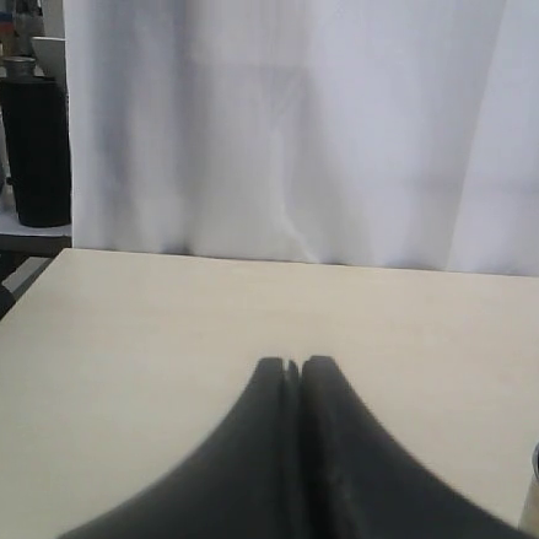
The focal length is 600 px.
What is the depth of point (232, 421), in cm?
8.9
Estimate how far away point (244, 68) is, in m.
0.596
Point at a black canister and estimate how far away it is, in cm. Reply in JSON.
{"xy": [31, 101], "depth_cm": 78.9}
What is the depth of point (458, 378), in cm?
50.2
